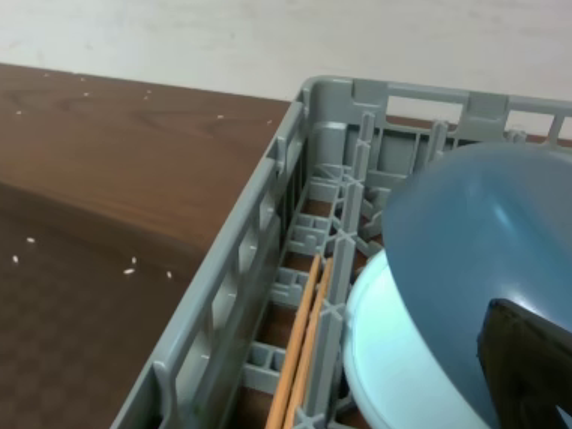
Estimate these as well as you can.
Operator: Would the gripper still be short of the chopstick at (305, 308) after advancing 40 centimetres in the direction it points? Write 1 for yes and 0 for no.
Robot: 0
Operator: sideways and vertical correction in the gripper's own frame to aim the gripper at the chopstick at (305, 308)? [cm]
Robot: right 4.5 centimetres / down 13.8 centimetres
